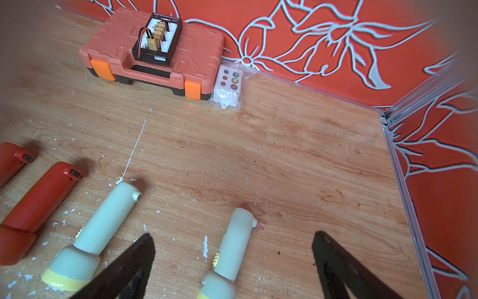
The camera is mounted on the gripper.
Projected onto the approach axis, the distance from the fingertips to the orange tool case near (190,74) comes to 31.1 cm.
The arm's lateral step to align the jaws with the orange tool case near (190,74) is 9.5 cm to the left.
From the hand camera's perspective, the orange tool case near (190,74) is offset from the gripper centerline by 5.7 cm up.
